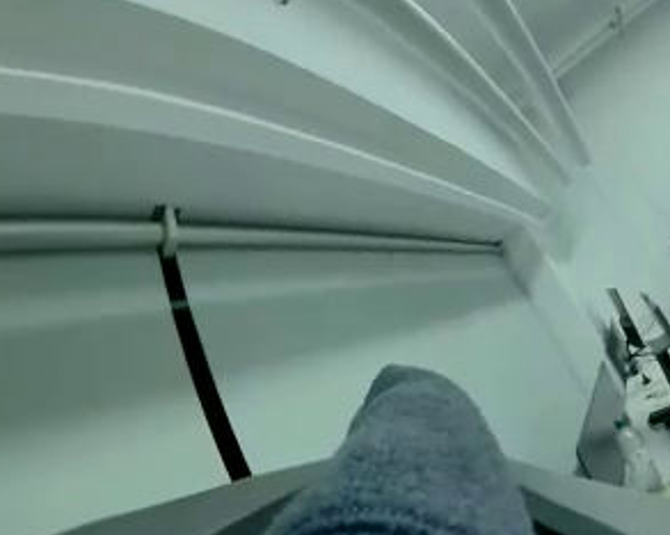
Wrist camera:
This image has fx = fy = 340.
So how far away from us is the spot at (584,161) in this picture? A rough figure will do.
1.80 m
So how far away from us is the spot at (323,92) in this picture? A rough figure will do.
0.80 m
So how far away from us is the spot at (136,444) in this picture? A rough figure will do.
0.43 m
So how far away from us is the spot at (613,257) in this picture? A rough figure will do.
2.04 m
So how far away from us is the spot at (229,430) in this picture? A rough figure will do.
0.52 m
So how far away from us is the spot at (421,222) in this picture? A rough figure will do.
1.17 m
